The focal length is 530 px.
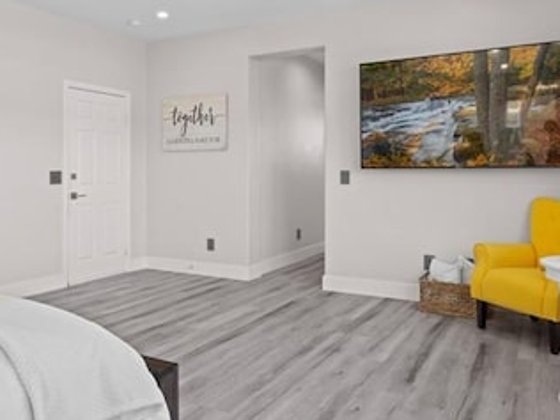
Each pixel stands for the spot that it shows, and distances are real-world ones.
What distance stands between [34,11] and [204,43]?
172 centimetres

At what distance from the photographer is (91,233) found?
5.38 meters

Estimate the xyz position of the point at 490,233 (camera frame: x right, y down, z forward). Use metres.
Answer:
(1.65, 0.16, 4.36)

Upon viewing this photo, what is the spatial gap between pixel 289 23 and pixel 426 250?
248 cm

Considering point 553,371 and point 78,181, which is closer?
point 553,371

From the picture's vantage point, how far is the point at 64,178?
16.6 feet

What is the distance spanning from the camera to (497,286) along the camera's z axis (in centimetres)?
365

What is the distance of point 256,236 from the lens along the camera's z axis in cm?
560

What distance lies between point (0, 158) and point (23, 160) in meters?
0.23

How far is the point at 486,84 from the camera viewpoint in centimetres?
418

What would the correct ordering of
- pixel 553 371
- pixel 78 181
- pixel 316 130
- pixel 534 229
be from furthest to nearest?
1. pixel 316 130
2. pixel 78 181
3. pixel 534 229
4. pixel 553 371

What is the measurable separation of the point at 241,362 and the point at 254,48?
3.30 metres

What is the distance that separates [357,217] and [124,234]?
101 inches

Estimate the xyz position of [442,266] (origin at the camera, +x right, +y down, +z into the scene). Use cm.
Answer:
(126, 43, 431)

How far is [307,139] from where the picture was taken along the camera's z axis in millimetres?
6577

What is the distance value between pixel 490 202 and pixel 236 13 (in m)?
2.78

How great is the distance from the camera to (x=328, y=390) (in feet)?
9.21

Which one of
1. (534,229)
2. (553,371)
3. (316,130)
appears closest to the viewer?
(553,371)

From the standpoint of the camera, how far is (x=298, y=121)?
635 centimetres

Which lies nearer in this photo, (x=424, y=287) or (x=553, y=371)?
(x=553, y=371)

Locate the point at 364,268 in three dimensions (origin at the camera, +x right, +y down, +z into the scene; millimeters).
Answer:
(736, 502, 4863)

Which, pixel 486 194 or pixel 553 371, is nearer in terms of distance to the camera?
pixel 553 371

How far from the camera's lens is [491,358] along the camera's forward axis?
3.28 metres
